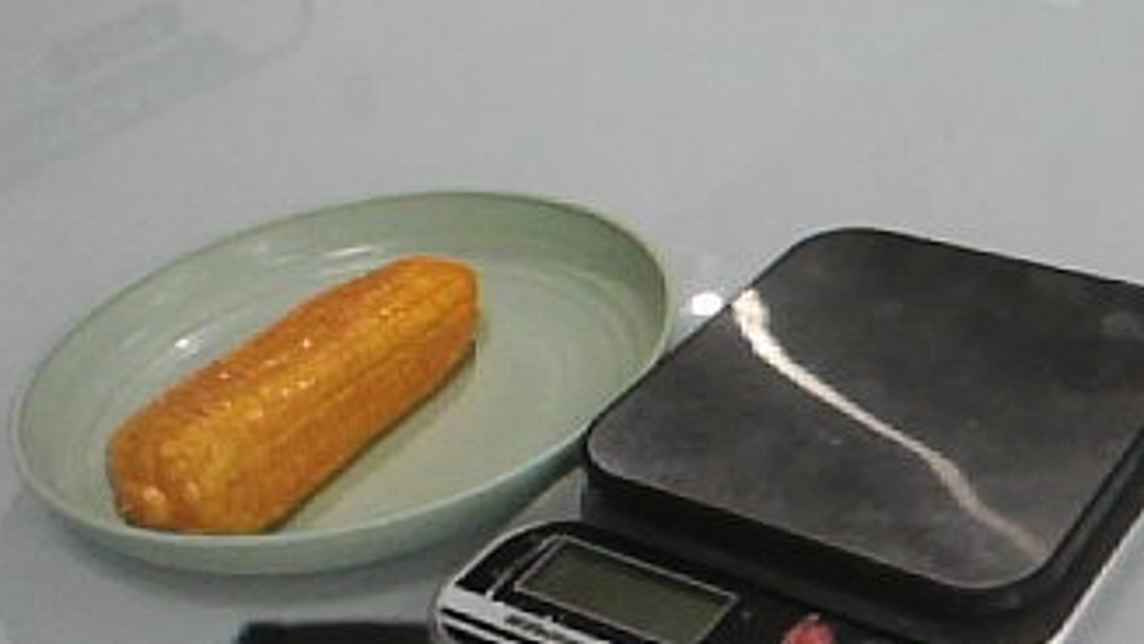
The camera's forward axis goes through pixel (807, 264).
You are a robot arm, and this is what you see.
Please state where the corn is relative to the camera as three numbers (x, y, z) in cm, using axes x right, y up, z backward.
(-15.5, -4.9, -46.5)
